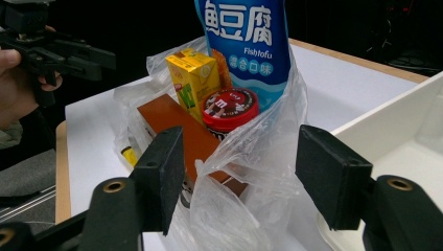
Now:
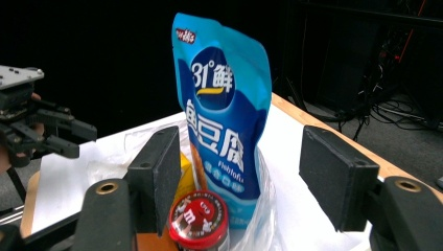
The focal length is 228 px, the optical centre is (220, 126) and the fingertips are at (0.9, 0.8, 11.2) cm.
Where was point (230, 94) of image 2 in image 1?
out of view
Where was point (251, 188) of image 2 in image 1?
[280, 65]
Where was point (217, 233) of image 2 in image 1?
[250, 112]
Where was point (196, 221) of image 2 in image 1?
[229, 105]
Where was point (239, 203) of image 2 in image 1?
[268, 90]
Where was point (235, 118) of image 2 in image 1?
out of view
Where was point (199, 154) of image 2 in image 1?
[222, 54]
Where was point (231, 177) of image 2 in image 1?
[259, 58]
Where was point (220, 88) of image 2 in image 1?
out of view
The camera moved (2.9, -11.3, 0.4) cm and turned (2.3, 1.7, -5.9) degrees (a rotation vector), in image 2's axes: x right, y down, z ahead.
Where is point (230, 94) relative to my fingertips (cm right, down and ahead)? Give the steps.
Same point in image 1: out of view, so can't triangulate
Estimated depth ≈ 21.3 cm
Right of the camera = (x - centre x) × depth / focal length = (230 - 220) × 21.3 / 228 = 0.9 cm
Down from the camera = (y - centre y) × depth / focal length = (94 - 126) × 21.3 / 228 = -3.0 cm
From the fingertips = (right, down, depth) - fingertips = (0.9, -3.0, 21.3) - (0.9, 0.8, 11.2) = (0.0, -3.8, 10.1) cm
Would the fingertips close on that exact spot? no
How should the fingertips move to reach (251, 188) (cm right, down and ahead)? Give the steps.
Same point in image 1: (280, 65)
Lens distortion: small
Without the rotation = (280, 65) rotated by (-2.3, -1.7, 5.9) degrees = (278, 81)
Shift in y = 81 - 188 = -107 px
Pixels from centre = 81 - 126 = -45 px
Depth = (focal length × move down - pixels from centre × move ahead) / shift = (228 × (-11.3) - (-45) × 0.4) / (-107) = (-2576.4 - (-18)) / (-107) = -2558.4 / (-107) = 23.9 cm
Right of the camera = (x - centre x) × depth / focal length = (251 - 220) × 23.9 / 228 = 3.2 cm
Down from the camera = (y - centre y) × depth / focal length = (188 - 126) × 23.9 / 228 = 6.5 cm
From the fingertips = (right, down, depth) - fingertips = (3.2, 6.5, 23.9) - (0.9, 0.8, 11.2) = (2.3, 5.7, 12.7) cm
Would the fingertips close on that exact spot? no
